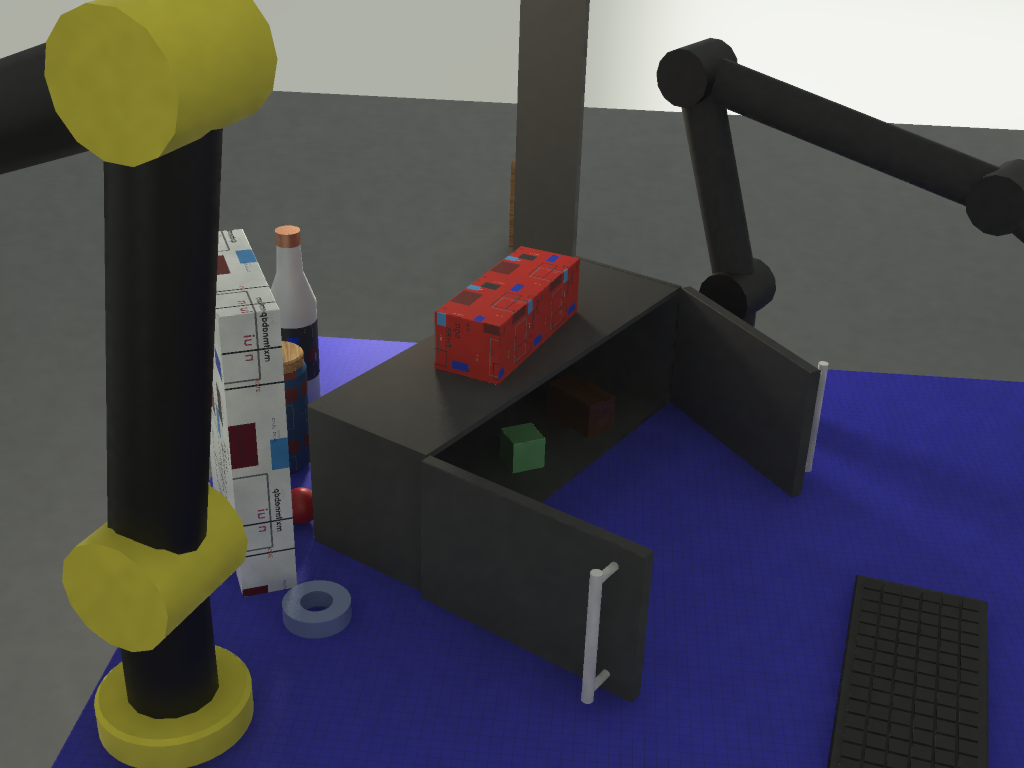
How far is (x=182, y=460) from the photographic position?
0.96 meters

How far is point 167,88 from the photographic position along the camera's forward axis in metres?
0.77

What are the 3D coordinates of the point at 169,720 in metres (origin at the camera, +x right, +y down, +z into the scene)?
(-0.288, 0.282, 1.079)

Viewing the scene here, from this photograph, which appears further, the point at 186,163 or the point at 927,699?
the point at 927,699

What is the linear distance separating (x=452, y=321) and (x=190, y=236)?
49.6 centimetres

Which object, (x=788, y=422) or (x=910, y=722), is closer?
(x=910, y=722)

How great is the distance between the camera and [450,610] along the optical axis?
4.153 ft

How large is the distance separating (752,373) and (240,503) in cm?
60.9

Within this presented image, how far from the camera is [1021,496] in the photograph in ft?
4.88

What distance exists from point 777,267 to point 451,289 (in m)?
1.11

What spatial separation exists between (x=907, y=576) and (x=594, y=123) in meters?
4.56

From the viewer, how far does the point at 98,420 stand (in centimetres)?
329.5

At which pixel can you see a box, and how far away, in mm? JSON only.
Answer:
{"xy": [251, 417], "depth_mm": 1193}

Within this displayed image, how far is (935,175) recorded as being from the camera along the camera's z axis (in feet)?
4.75

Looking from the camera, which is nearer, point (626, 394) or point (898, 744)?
point (898, 744)

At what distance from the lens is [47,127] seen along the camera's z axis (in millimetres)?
864

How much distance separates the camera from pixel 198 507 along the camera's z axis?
3.281ft

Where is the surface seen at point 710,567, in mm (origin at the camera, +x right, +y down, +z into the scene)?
(208, 193, 1349)
